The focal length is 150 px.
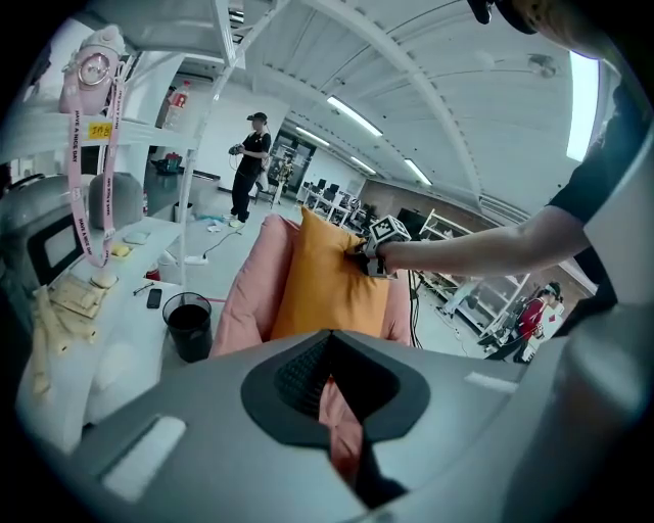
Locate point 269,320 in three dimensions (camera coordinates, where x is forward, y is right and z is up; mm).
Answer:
(399, -169, -179)

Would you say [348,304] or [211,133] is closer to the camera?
[348,304]

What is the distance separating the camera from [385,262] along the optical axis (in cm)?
37.2

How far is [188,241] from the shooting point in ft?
4.514

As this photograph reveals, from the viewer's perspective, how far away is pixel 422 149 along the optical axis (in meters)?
2.797

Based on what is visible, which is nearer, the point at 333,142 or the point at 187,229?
the point at 187,229

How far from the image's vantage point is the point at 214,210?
2.247m

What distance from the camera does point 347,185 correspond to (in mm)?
5671

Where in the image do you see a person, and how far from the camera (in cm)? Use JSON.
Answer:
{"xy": [249, 162], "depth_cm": 187.8}

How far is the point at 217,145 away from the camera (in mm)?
2806

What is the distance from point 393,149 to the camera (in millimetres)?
3519

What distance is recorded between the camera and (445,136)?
191.5cm

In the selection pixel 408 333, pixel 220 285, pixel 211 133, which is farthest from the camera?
pixel 211 133

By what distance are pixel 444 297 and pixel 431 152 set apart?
11.931 ft

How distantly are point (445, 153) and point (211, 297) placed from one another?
441.2cm

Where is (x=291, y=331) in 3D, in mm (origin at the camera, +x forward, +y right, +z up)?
(367, -97, -193)

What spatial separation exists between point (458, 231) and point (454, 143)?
2721 millimetres

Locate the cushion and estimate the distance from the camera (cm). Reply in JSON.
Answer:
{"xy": [323, 282], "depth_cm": 41.7}

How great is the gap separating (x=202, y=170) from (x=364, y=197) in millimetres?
5733
